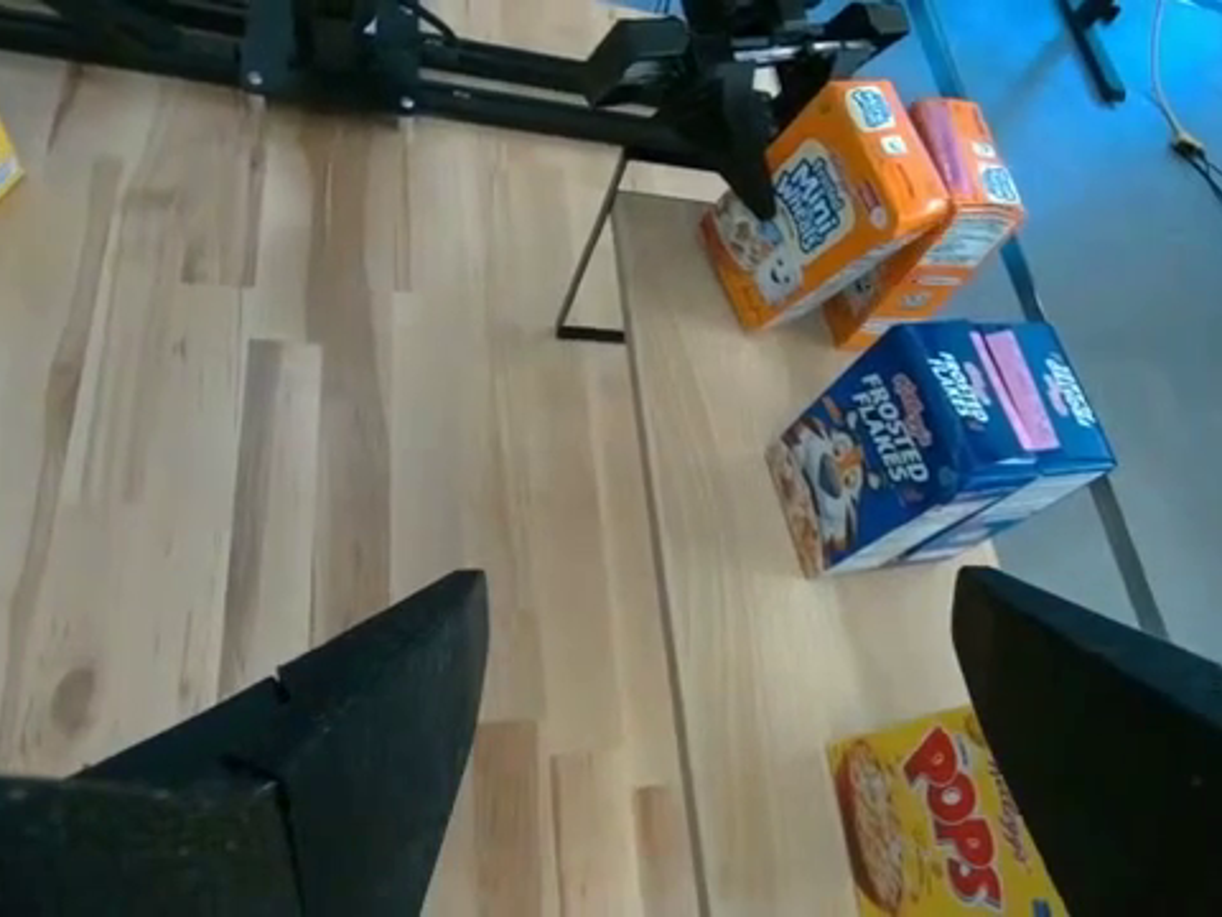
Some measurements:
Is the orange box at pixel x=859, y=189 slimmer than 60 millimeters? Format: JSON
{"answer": false}
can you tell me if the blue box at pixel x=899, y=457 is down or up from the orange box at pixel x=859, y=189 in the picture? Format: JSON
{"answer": "down"}
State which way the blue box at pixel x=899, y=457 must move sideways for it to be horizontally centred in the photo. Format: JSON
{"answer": "left"}
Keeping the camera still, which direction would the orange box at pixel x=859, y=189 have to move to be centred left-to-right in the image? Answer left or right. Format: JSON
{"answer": "left"}
